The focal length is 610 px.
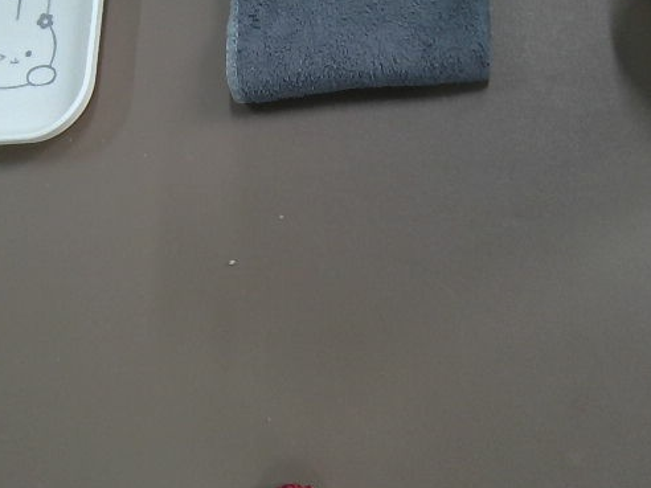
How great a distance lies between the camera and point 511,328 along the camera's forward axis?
25.7 cm

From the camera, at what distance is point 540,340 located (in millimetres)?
253

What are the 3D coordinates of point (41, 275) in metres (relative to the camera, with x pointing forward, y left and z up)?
(0.308, 0.145, -0.016)

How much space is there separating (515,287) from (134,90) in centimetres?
21.3

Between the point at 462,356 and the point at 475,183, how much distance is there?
0.07 m

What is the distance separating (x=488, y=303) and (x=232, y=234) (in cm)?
12.1

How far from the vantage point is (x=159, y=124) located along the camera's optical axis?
310 millimetres

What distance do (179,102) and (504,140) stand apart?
16.1cm

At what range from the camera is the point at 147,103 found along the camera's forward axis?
0.31 m

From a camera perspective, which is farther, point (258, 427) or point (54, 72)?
point (54, 72)

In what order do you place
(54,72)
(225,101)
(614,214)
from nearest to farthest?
1. (614,214)
2. (225,101)
3. (54,72)

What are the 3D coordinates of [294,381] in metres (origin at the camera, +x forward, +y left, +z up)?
(0.271, 0.014, -0.061)

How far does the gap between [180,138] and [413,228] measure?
126 mm

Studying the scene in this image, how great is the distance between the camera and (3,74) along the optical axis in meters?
0.34

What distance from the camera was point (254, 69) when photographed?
28.6 centimetres

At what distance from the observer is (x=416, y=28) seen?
27.8 cm

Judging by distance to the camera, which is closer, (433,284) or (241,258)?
(433,284)

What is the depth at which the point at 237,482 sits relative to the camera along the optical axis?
26.8 cm

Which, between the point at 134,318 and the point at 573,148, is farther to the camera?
the point at 134,318

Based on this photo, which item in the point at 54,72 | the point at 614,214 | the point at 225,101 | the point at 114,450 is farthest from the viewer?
the point at 54,72

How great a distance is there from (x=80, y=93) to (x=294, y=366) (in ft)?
0.58

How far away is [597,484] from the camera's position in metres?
0.24

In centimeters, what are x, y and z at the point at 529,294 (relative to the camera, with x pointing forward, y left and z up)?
(25.7, -8.5, -2.1)
